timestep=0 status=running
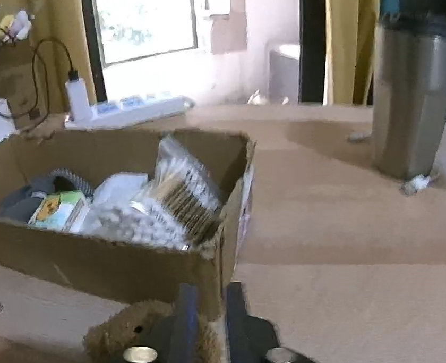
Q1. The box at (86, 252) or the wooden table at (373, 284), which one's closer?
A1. the box

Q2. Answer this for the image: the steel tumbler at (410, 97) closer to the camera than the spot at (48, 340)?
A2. no

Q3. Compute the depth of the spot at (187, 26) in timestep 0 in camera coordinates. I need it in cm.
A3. about 228.6 cm

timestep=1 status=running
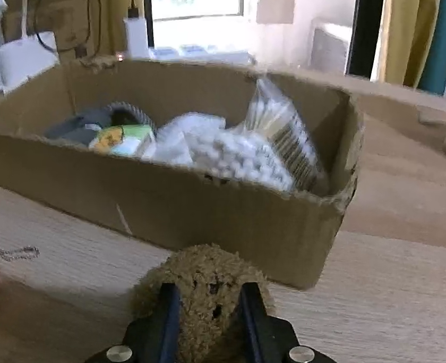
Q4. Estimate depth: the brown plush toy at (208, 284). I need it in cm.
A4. about 10.9 cm

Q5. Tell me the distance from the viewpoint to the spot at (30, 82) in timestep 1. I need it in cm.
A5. about 24.5 cm

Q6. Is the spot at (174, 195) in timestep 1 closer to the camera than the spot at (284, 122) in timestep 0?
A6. yes

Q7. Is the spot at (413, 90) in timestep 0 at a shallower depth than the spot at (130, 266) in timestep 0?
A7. no

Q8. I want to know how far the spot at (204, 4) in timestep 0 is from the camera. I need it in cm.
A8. about 225.0 cm

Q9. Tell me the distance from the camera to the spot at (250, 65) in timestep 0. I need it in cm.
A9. about 256.8 cm

